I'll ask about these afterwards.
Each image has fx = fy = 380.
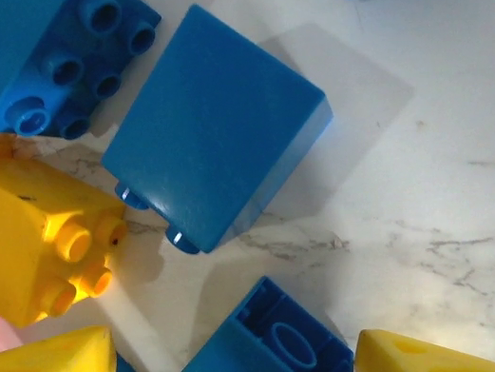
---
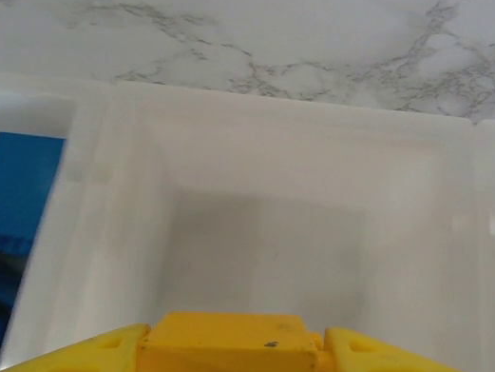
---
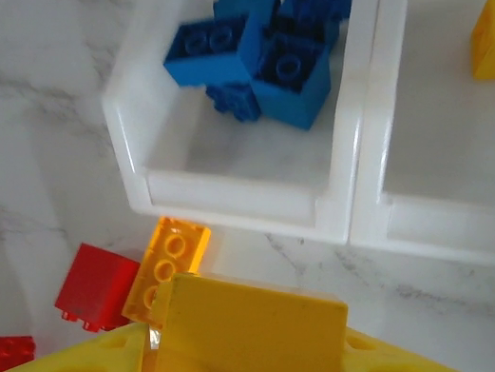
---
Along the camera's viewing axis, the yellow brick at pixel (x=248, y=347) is 0.072 metres out.
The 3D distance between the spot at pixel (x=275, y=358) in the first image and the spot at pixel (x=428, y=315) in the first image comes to 0.042 metres.
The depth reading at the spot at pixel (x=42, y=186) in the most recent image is 0.272 metres.
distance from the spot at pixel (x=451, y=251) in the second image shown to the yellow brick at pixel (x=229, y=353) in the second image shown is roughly 0.078 metres
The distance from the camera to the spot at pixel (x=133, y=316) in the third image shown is 0.207 metres.
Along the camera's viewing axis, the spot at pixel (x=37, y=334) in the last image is 0.231 metres out.
